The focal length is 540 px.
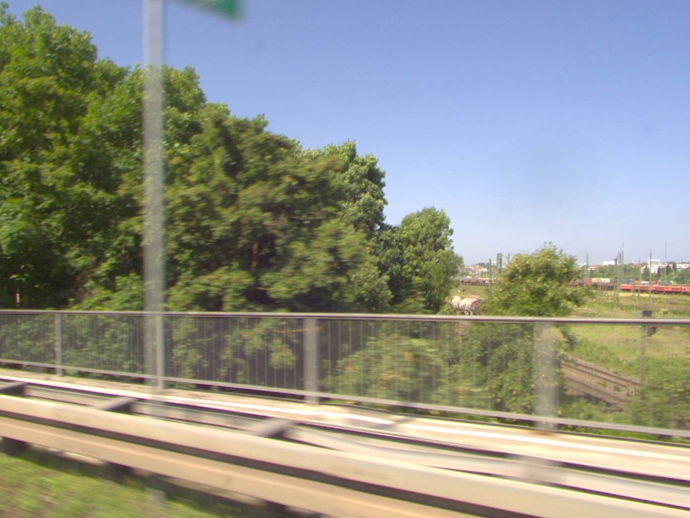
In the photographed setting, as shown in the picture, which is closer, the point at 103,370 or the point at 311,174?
the point at 103,370

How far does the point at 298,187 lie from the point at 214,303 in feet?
10.7

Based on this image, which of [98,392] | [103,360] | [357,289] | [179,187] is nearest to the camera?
[98,392]

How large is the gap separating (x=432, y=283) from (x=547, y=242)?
935 inches

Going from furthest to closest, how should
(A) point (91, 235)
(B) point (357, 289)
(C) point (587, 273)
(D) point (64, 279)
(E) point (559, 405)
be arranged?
(C) point (587, 273)
(E) point (559, 405)
(B) point (357, 289)
(A) point (91, 235)
(D) point (64, 279)

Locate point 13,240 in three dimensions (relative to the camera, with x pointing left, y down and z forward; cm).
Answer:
(667, -36, 1042)

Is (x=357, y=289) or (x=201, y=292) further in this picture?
(x=357, y=289)

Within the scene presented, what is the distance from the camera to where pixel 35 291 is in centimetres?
1388

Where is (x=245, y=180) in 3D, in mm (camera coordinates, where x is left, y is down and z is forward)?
(2322, -1753, 12406)

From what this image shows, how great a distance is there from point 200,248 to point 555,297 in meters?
24.5

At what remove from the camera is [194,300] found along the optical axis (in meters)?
10.1

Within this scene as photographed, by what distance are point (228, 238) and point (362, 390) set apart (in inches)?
165

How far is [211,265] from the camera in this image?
39.6ft

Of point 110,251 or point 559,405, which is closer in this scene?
point 110,251

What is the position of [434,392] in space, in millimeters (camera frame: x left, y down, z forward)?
(-1732, 2506, 10503)

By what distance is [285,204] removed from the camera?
11.8 meters

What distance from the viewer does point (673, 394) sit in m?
20.1

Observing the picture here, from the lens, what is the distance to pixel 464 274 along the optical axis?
5867cm

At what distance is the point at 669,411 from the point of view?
18012mm

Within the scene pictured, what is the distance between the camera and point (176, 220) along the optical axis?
10.5 metres

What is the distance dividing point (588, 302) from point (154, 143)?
32.7 metres

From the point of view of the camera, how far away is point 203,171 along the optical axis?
14.6 meters

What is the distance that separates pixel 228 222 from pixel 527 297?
2449 centimetres
